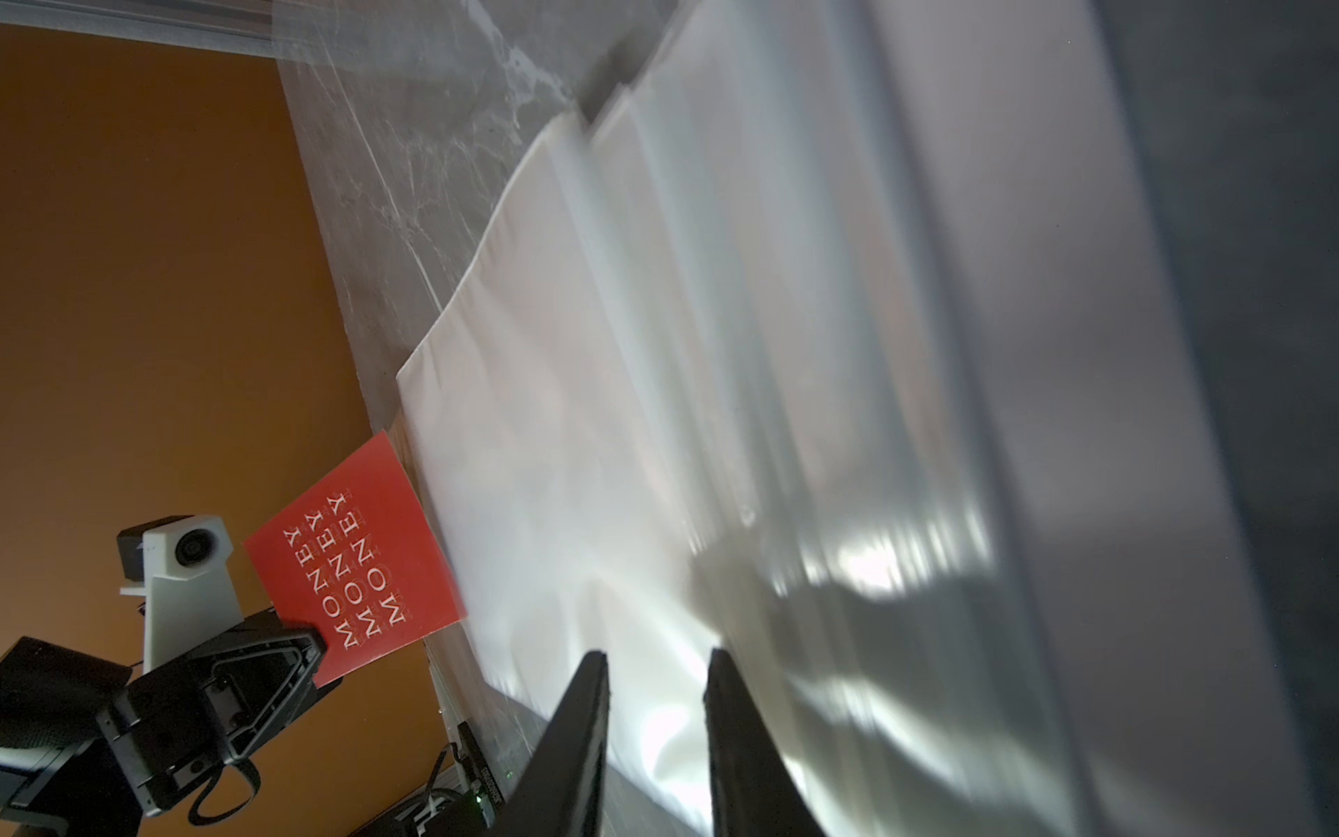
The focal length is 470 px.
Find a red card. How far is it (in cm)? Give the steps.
Position in the image: (346, 556)
Endpoints: (314, 486), (393, 651)
Size in the image = √((393 − 314)² + (651 − 486)²) = 183 px
Physical size ≈ 9.6 cm
Depth = focal length × physical size ÷ size in the image = 470 × 9.6 ÷ 183 = 24.7 cm
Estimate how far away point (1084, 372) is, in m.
0.051
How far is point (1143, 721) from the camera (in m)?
0.054
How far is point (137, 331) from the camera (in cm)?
49.0
